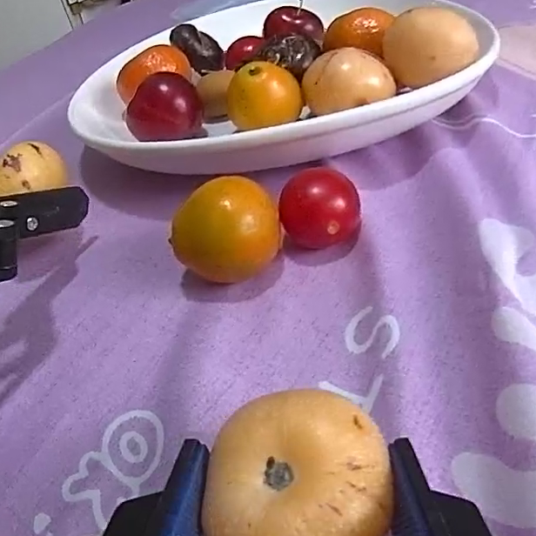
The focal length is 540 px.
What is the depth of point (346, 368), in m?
0.166
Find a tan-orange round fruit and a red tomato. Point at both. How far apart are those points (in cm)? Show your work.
Tan-orange round fruit: at (300, 489), depth: about 10.1 cm
Red tomato: at (319, 203), depth: about 19.0 cm
Difference in the image plane: about 7.6 cm
Depth difference = 19.0 - 10.1 = 8.9 cm
Straight-line distance = sqrt(difference in the image plane^2 + depth difference^2) = sqrt(7.6^2 + 8.9^2) = 11.7 cm
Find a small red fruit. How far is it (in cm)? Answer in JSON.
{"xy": [164, 109], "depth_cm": 24.5}
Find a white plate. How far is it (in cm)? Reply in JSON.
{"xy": [97, 109], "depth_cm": 30.2}
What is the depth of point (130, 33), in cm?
54.2
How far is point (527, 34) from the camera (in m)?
0.349
